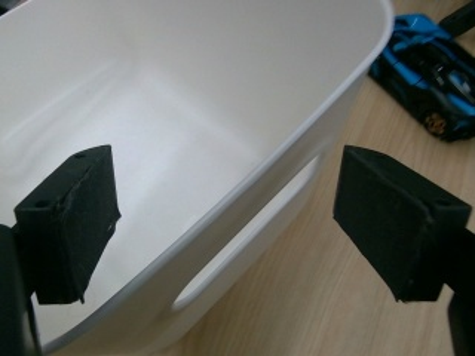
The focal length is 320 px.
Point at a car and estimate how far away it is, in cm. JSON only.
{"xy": [456, 92], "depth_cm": 23.3}
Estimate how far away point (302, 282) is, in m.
0.211
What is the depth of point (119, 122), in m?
0.272
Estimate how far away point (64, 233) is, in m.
0.071
